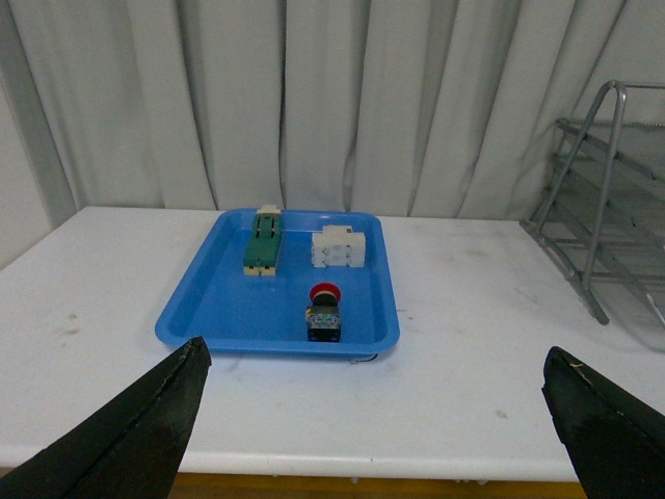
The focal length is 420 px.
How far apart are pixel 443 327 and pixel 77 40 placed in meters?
0.634

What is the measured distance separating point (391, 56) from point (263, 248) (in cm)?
32.4

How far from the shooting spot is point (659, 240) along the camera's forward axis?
45.6cm

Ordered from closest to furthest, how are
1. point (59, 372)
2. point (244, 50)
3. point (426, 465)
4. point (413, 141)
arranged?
point (426, 465) → point (59, 372) → point (244, 50) → point (413, 141)

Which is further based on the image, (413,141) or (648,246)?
(413,141)

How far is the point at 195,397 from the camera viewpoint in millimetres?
93

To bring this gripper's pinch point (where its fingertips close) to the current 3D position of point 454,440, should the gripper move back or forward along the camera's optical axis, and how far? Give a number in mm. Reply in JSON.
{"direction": "forward", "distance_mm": 269}

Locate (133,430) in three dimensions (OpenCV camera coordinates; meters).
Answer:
(-0.034, 0.030, 0.069)

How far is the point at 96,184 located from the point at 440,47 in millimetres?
603

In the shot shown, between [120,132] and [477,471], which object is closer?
[477,471]

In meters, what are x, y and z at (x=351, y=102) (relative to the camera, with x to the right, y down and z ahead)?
(0.029, -0.229, 0.618)

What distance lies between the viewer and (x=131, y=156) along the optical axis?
0.684 metres

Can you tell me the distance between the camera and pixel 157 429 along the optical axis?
0.253ft

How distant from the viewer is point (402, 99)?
0.614 meters

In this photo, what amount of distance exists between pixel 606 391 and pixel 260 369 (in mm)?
387

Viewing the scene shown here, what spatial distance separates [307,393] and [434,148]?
44.4 cm

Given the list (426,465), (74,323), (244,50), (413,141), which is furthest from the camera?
(413,141)

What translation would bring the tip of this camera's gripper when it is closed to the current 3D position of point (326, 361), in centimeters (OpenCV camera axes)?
(-1.5, 9.2, 34.5)

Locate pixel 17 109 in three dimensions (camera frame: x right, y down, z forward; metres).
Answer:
(-0.455, -0.211, 0.594)

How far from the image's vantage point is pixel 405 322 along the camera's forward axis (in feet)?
1.660

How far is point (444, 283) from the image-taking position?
0.581 metres

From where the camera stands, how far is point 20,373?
422 millimetres

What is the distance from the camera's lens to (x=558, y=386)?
0.093 meters

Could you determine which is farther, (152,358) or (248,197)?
(248,197)

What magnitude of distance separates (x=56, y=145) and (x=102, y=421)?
2.469ft

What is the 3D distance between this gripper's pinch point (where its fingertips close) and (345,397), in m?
0.327

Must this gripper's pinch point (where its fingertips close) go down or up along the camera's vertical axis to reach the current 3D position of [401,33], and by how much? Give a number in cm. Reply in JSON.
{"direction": "up", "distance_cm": 32.4}
